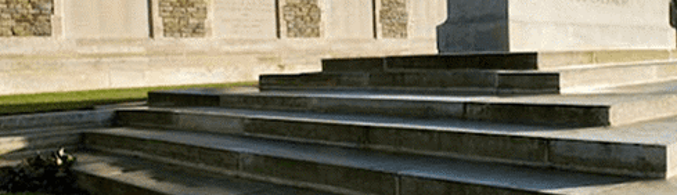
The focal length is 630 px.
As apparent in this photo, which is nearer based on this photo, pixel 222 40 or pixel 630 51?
pixel 630 51

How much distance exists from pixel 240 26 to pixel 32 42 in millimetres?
4988

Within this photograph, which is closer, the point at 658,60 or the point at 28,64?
the point at 658,60

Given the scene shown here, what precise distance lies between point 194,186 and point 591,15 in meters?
5.25

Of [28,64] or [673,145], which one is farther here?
[28,64]

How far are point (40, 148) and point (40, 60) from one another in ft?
29.2

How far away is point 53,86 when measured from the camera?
14.7 meters

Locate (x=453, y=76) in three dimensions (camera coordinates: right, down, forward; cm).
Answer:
(104, -19, 562)

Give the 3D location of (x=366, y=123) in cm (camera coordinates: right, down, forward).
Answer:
(21, 19, 458)

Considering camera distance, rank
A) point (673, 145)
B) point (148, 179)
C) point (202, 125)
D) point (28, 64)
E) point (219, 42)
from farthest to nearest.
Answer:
point (219, 42), point (28, 64), point (202, 125), point (148, 179), point (673, 145)

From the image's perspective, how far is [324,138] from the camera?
4889 mm

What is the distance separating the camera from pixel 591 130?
3566 mm

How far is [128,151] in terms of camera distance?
6.32 metres

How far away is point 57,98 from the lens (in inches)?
467

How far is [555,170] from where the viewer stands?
3.37 m

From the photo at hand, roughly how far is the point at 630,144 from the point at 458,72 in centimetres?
258

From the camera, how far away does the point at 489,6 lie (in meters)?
6.61

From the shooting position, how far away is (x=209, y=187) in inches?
179

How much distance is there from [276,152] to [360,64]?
110 inches

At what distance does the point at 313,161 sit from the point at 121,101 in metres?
7.31

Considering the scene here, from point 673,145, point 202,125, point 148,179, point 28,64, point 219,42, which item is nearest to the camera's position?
point 673,145

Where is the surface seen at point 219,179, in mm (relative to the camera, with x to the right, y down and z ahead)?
(-842, 589, 4831)

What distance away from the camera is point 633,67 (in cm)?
575
